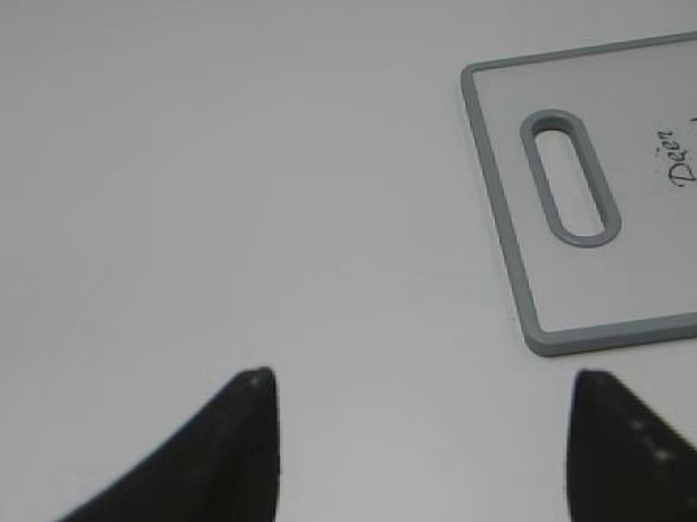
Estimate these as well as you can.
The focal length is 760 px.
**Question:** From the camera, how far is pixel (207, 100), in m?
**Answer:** 0.530 m

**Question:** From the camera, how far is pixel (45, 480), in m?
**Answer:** 0.376 m

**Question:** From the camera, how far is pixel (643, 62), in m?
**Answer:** 0.484 m

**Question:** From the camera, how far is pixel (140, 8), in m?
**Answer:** 0.610 m

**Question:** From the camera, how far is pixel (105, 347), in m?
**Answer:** 0.417 m

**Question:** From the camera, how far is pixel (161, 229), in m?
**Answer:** 0.462 m

